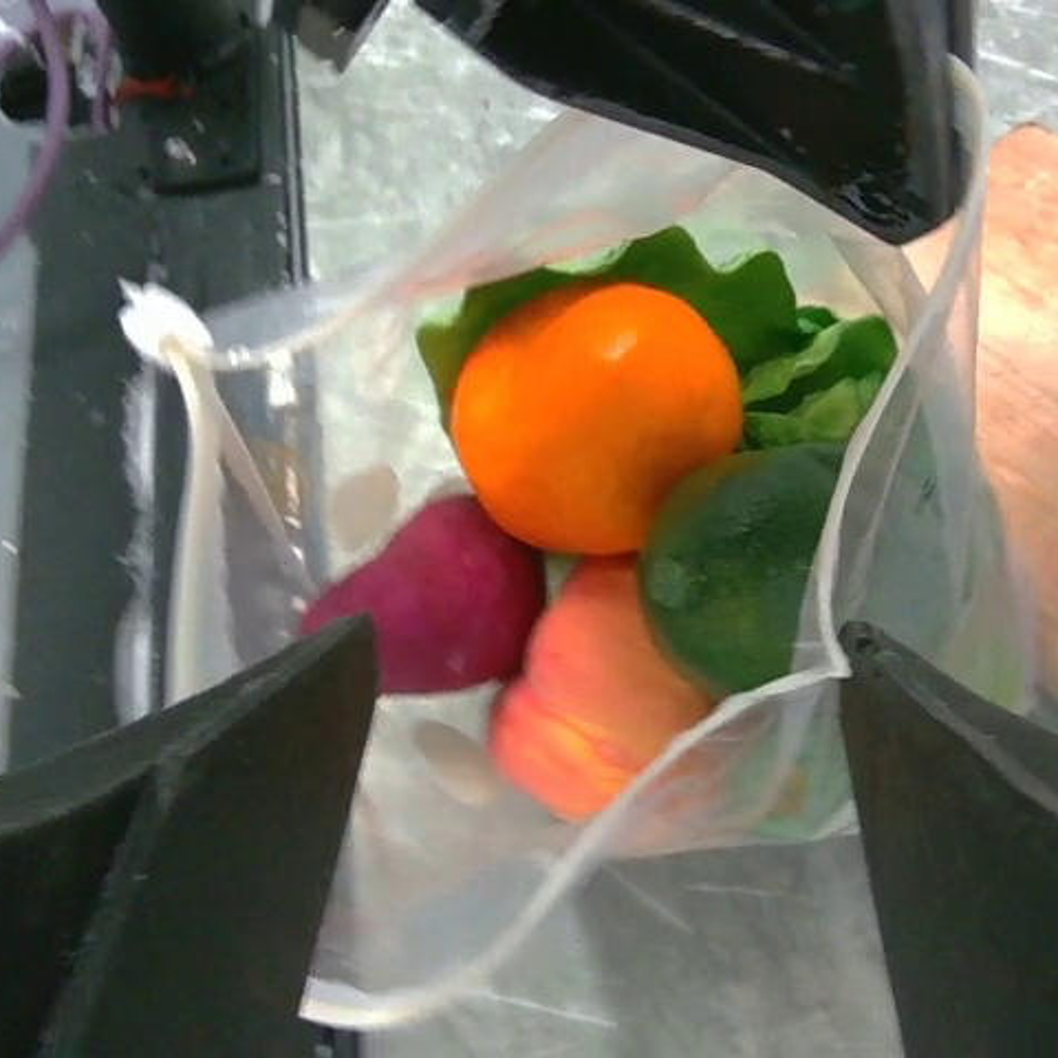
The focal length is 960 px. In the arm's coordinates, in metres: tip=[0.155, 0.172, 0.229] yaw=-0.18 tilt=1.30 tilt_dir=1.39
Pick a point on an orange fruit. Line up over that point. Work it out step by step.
Orange fruit: at (596, 406)
Spot straight below the gripper: (622, 760)
Gap right in the picture ~ -0.005 m
Gap up in the picture ~ 0.075 m
Picture right, in the arm's axes = (cos(yaw), sin(yaw)) = (cos(-0.18), sin(-0.18)) = (0.984, -0.179)
Picture up, in the arm's axes = (-sin(yaw), cos(yaw)) = (0.179, 0.984)
Move = gap right * picture right + gap up * picture up = -0.005 * (0.984, -0.179) + 0.075 * (0.179, 0.984) = (0.009, 0.075) m
Target = tip + move = (0.155, 0.172) + (0.009, 0.075) = (0.164, 0.247) m
Distance to move = sqrt(0.009**2 + 0.075**2) = 0.076 m
Lined up before moving (within 0.02 m)? 0.076 >= 0.02, so no
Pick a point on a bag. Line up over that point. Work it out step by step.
Bag: at (325, 457)
Spot straight below the gripper: (622, 760)
Gap right in the picture ~ -0.135 m
Gap up in the picture ~ 0.155 m
Picture right, in the arm's axes = (cos(yaw), sin(yaw)) = (cos(-0.18), sin(-0.18)) = (0.984, -0.179)
Picture up, in the arm's axes = (-sin(yaw), cos(yaw)) = (0.179, 0.984)
Move = gap right * picture right + gap up * picture up = -0.135 * (0.984, -0.179) + 0.155 * (0.179, 0.984) = (-0.105, 0.177) m
Target = tip + move = (0.155, 0.172) + (-0.105, 0.177) = (0.050, 0.349) m
Distance to move = sqrt((-0.105)**2 + 0.177**2) = 0.206 m
Lined up before moving (within 0.02 m)? 0.206 >= 0.02, so no
